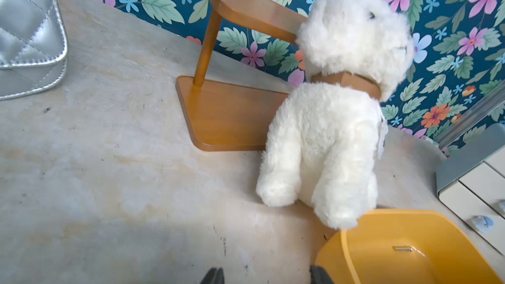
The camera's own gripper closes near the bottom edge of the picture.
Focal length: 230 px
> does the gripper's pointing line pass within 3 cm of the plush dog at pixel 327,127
no
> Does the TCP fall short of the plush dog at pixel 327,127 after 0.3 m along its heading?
no
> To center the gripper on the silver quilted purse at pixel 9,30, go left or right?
Going by the photo, left.
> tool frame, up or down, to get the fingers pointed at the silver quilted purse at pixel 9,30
Go up.
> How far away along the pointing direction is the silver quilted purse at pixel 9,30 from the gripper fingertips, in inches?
Around 5.7 in to go.
